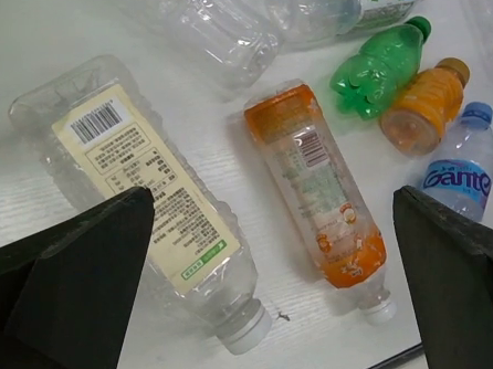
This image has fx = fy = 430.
**Question:** Left/right offset of the green bottle with respect to the end effector? Use cm.
**Answer:** right 7.7 cm

**Question:** Along the approach direction, how far is the green bottle past the fingertips? Use cm.
**Answer:** roughly 21.6 cm

**Question:** Should you shift left or right to be lined up with the white cap at x=239, y=341?
**Answer:** left

**Question:** the depth at the white cap at x=239, y=341? Use cm.
**Answer:** roughly 31.9 cm

